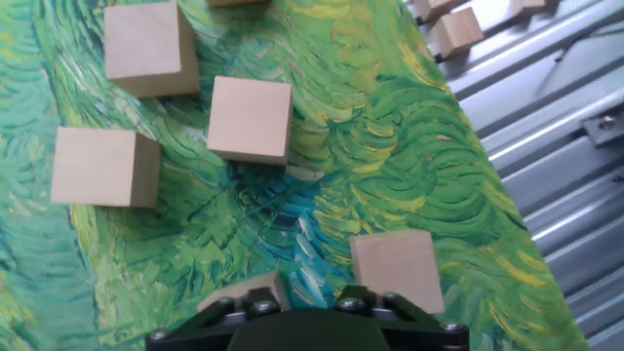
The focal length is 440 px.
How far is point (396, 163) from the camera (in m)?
0.398
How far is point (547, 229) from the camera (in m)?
0.395
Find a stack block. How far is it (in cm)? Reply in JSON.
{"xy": [458, 33], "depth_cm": 38.4}
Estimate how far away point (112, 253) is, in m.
0.385
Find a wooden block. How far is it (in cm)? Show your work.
Position in the image: (395, 266)
Endpoints: (357, 279), (436, 269)
Size in the image = sqrt((436 - 357)^2 + (279 - 269)^2) = 80 px
Actual size ≈ 5.9 cm
Distance from the camera = focal length * actual size / size in the image = 440 * 5.9 / 80 = 32.5 cm
